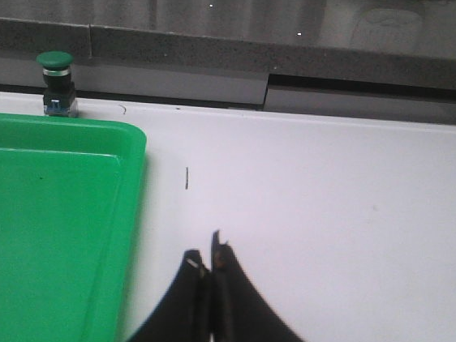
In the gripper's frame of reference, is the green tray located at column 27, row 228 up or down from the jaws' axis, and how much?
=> down: 0.083 m
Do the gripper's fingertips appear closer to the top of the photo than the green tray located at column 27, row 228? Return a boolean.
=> false
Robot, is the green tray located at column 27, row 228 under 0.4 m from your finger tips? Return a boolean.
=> true
